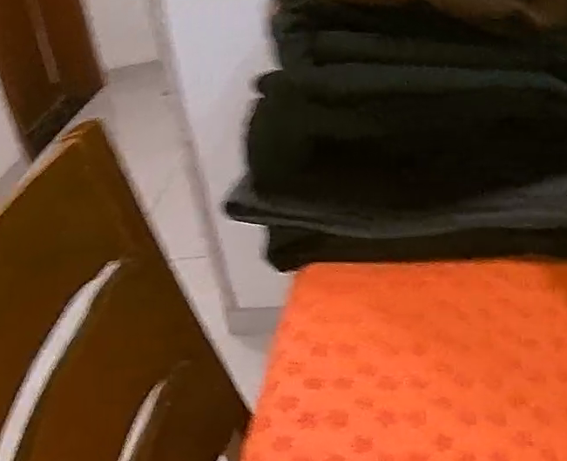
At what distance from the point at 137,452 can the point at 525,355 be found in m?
0.321

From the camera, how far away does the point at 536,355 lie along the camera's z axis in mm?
380

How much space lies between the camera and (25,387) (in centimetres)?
43.5

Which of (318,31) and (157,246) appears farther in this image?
(157,246)

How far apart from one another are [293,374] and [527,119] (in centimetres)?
22.5

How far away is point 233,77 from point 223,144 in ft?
0.485

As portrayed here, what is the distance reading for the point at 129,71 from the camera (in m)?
3.659

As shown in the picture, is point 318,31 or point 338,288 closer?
point 318,31

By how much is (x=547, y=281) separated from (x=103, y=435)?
35.2 cm

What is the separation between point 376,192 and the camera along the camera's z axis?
466 mm

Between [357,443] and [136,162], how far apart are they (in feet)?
7.859

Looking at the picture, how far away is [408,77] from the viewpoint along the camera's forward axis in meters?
0.405

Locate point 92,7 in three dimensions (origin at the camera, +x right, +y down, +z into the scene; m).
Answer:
(-1.083, -1.265, 3.408)

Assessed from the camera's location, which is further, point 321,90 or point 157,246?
point 157,246

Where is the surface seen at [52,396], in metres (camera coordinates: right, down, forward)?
(-0.169, 0.111, 0.441)

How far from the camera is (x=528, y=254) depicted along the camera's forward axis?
1.515 feet

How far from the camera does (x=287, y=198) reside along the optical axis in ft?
1.604

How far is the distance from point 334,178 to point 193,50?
839 mm

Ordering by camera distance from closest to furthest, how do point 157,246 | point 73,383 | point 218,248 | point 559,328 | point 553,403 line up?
point 553,403 → point 559,328 → point 73,383 → point 157,246 → point 218,248

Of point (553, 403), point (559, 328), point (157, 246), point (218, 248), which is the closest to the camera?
point (553, 403)

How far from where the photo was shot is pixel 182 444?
55.7 centimetres

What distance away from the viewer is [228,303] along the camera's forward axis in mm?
1550

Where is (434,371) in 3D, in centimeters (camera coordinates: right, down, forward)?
(9.1, 8.5, 38.4)
